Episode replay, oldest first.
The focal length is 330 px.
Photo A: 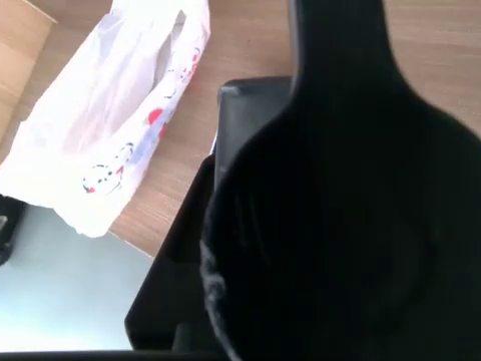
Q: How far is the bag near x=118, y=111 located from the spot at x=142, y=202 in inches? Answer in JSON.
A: {"estimate_in": 6.0}
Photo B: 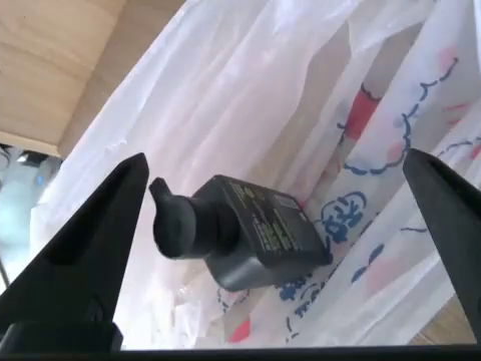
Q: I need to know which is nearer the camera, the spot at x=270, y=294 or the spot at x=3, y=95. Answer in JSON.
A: {"estimate": "spot at x=270, y=294"}
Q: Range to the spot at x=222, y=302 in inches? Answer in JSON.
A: {"estimate_in": 10.3}
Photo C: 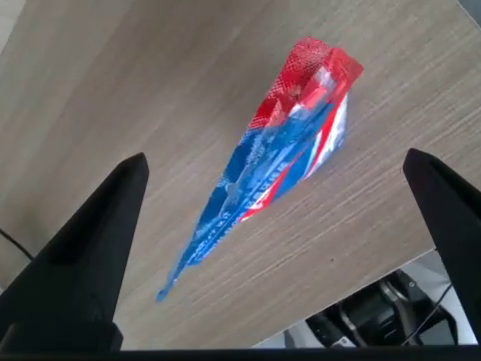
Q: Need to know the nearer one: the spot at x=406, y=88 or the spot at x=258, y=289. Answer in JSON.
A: {"estimate": "spot at x=406, y=88"}
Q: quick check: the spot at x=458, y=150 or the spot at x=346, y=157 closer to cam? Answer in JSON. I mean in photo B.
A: {"estimate": "spot at x=458, y=150"}
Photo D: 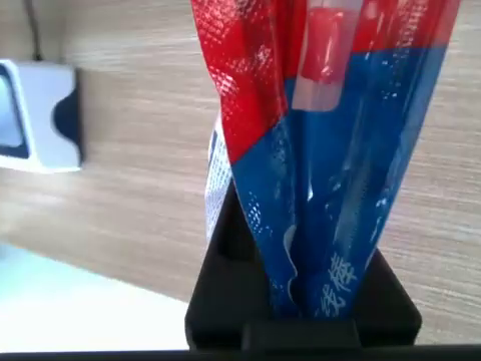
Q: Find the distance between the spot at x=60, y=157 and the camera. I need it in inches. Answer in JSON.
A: {"estimate_in": 13.2}
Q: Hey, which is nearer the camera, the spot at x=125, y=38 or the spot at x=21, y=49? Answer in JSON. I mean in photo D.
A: {"estimate": "spot at x=125, y=38"}
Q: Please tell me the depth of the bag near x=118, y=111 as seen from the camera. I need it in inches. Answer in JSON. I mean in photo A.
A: {"estimate_in": 20.1}
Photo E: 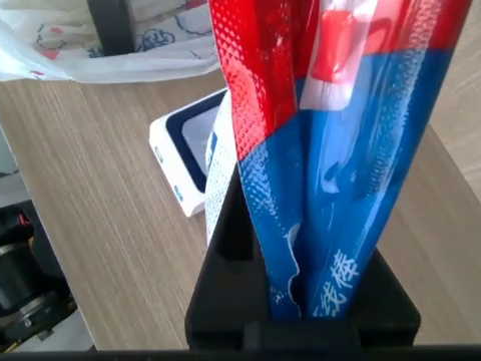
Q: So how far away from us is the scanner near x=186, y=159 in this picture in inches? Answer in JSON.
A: {"estimate_in": 11.6}
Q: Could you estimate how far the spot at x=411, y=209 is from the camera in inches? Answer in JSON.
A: {"estimate_in": 16.6}
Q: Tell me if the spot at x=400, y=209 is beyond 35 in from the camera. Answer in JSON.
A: {"estimate": false}
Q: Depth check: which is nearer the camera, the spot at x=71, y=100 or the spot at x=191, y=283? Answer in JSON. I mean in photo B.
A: {"estimate": "spot at x=191, y=283"}
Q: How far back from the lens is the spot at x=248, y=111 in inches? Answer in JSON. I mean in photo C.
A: {"estimate_in": 12.7}
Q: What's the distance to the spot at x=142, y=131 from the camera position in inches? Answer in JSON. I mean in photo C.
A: {"estimate_in": 14.7}
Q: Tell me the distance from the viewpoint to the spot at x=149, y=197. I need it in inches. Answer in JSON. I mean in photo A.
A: {"estimate_in": 18.3}
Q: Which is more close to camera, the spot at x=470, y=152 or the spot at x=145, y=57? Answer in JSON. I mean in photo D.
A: {"estimate": "spot at x=470, y=152"}
